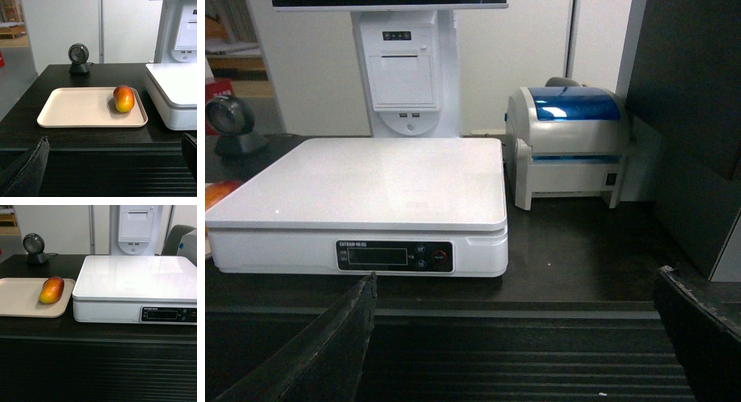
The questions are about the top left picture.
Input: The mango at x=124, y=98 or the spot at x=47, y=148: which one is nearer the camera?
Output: the spot at x=47, y=148
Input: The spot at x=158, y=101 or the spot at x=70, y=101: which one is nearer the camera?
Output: the spot at x=158, y=101
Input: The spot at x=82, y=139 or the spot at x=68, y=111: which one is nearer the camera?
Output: the spot at x=82, y=139
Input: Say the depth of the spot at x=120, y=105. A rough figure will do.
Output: 46 cm
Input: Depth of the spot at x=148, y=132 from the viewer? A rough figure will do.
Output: 41 cm
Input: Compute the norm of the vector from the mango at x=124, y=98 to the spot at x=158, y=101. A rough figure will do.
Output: 9 cm
